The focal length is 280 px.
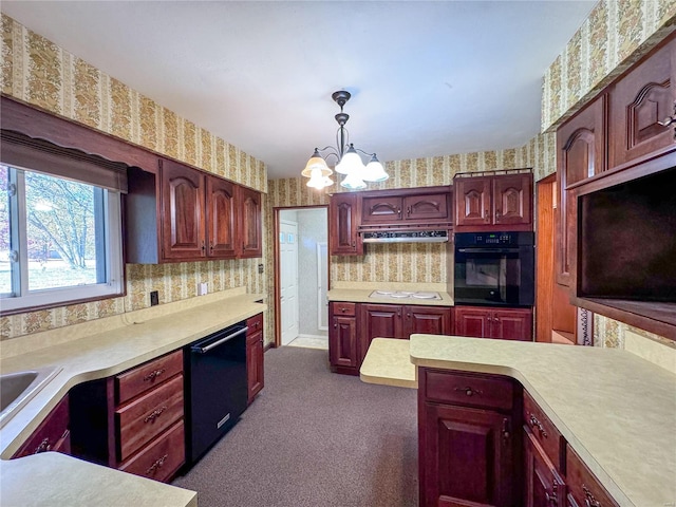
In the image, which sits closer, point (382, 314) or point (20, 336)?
point (20, 336)

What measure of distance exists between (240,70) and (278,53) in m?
0.28

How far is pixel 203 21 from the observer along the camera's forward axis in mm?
1274

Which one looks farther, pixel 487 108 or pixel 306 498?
pixel 487 108

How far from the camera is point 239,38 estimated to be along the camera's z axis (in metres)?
1.38

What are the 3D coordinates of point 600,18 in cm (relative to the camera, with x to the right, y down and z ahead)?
(112, -100, 121)

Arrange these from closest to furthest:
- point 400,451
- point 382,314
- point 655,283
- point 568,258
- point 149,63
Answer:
point 655,283 → point 568,258 → point 149,63 → point 400,451 → point 382,314

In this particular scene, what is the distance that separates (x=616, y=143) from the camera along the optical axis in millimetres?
1067

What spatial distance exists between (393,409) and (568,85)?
2613 millimetres

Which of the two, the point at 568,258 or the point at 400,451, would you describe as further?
the point at 400,451

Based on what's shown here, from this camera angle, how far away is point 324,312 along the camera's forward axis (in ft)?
15.2

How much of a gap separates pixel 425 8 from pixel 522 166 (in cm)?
248

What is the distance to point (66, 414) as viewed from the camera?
1.22 metres

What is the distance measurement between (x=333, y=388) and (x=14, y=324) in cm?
244

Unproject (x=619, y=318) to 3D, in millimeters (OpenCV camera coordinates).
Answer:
(1007, 232, 1012)

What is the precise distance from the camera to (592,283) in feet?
3.96

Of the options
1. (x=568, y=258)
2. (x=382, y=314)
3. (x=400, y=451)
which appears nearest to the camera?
(x=568, y=258)

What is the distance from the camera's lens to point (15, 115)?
1293 millimetres

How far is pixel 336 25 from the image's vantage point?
1.30m

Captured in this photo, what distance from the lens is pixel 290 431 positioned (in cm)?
224

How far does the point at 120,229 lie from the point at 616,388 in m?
2.88

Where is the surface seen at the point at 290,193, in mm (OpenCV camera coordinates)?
(-666, -846, 4012)

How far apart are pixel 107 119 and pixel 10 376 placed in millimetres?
1394
